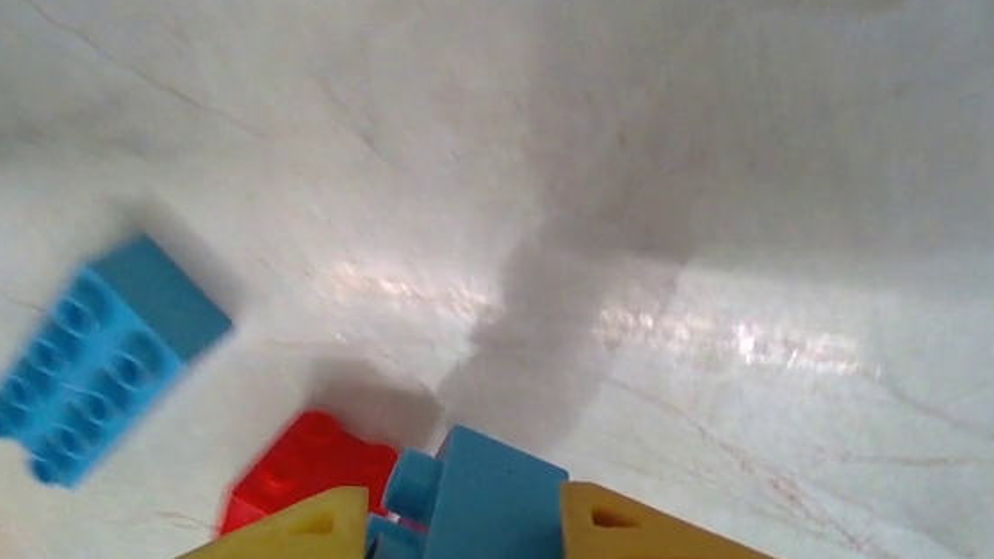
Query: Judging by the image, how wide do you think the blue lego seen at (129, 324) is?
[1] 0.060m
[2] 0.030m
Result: 2
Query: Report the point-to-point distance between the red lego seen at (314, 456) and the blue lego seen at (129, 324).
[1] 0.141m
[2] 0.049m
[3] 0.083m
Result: 2
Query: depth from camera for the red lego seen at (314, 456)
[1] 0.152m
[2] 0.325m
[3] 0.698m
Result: 1
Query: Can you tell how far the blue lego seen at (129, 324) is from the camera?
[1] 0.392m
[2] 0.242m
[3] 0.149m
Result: 3
